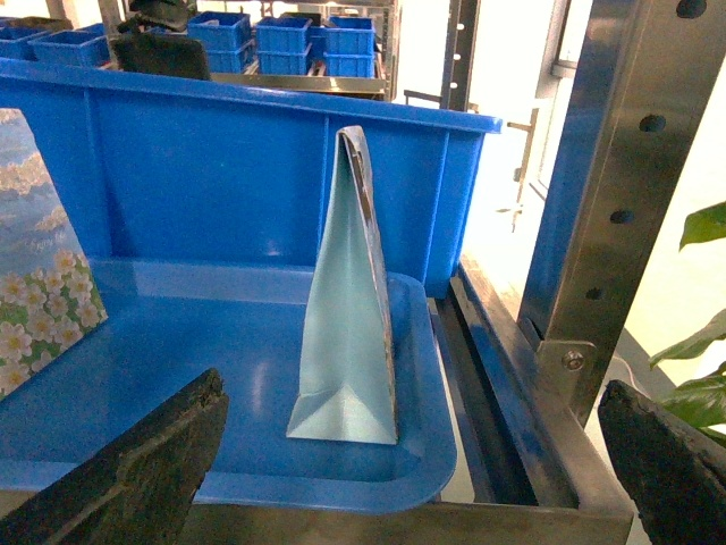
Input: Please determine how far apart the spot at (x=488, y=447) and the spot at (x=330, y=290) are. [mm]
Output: I get 154mm.
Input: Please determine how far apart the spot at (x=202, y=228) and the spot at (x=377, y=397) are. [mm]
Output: I get 251mm.
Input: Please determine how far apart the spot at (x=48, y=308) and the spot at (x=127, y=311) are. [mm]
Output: I get 77mm.
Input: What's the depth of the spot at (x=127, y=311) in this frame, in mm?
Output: Maybe 369mm.
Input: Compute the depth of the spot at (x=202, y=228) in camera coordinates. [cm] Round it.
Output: About 40cm from the camera.
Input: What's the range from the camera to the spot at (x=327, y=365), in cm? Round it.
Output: Estimated at 23cm.
